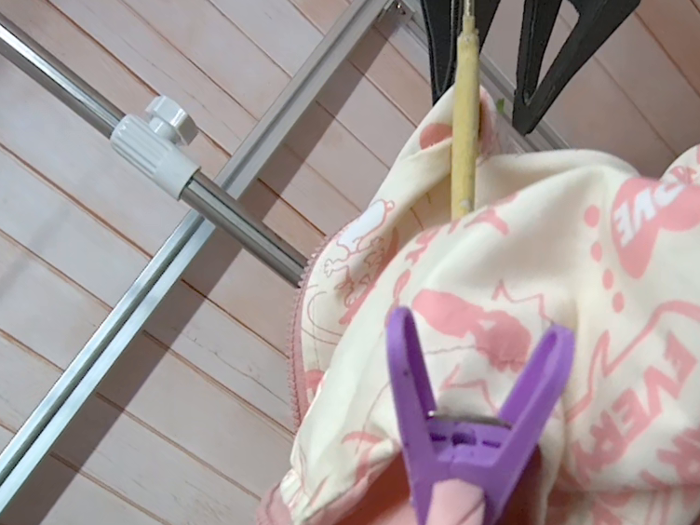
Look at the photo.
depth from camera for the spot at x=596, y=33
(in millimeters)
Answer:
Depth: 281 mm.
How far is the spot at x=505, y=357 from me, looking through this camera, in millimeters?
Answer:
The spot at x=505, y=357 sits about 124 mm away.
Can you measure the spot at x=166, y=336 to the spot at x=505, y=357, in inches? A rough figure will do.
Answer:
Close to 24 in.
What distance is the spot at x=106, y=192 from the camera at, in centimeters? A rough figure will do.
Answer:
I'd estimate 72 cm.
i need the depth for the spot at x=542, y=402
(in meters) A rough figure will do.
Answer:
About 0.10 m.
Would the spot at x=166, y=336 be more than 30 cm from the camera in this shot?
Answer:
Yes
